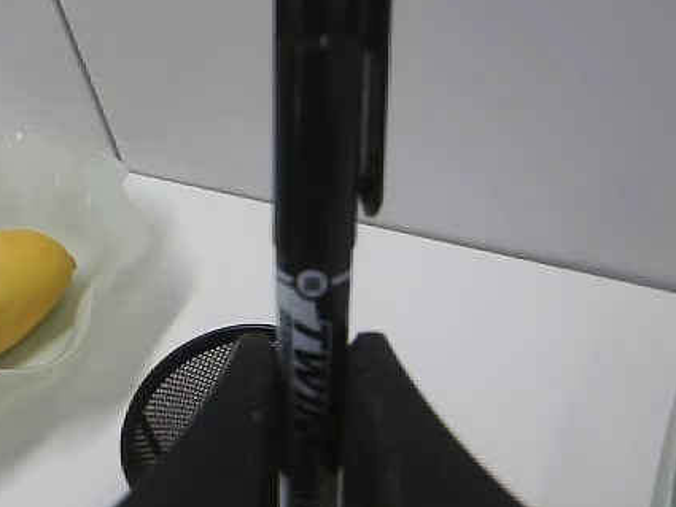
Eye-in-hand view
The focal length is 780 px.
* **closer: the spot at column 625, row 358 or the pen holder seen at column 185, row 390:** The pen holder seen at column 185, row 390
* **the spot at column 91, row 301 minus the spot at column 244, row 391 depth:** 27.3 centimeters
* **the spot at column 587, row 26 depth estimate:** 32.5 centimeters
